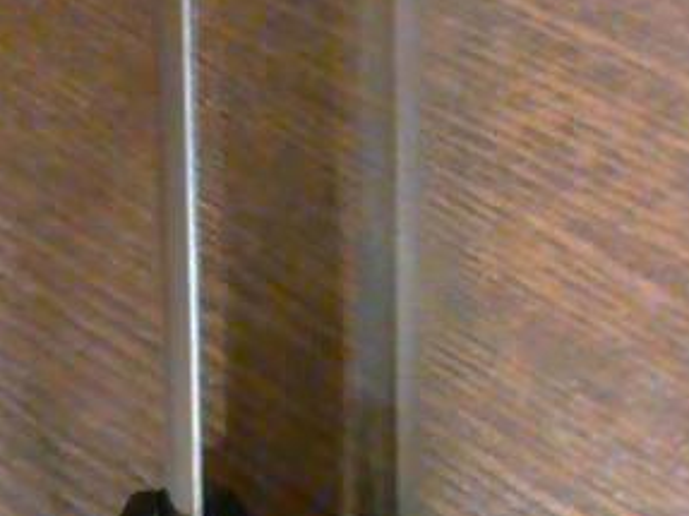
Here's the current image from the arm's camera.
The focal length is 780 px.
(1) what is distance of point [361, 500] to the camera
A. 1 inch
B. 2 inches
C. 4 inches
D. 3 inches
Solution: C.
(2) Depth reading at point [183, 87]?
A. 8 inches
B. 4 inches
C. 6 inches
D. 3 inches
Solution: B.
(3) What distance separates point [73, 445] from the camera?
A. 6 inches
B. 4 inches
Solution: B.
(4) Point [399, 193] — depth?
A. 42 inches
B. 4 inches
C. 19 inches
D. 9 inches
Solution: B.
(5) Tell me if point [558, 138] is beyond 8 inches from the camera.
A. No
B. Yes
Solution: A.
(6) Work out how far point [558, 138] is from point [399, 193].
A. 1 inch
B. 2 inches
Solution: A.
